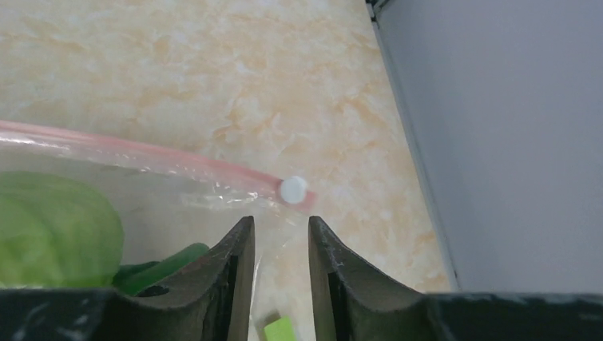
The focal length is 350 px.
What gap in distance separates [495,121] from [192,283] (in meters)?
0.430

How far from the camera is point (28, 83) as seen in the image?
27.7 centimetres

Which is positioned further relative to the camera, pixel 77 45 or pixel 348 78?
pixel 348 78

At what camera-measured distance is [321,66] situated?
0.418 meters

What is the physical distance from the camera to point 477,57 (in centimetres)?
42.1

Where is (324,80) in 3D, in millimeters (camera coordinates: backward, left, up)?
(-415, -27, 108)

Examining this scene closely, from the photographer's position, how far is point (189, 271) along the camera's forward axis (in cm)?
8.6

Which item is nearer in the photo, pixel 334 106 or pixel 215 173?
pixel 215 173

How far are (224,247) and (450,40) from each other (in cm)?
44.7

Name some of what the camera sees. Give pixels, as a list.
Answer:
- white slider [294, 189]

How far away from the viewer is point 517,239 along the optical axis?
0.411 meters

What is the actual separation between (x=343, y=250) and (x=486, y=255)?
1.374ft

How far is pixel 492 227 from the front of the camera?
437mm

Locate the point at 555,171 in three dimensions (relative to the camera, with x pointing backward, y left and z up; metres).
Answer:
(-0.367, -0.266, -0.001)

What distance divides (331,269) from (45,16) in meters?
0.351

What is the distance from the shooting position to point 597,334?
0.032 metres

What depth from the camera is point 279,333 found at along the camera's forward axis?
303 mm

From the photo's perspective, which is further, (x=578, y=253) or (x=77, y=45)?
(x=578, y=253)
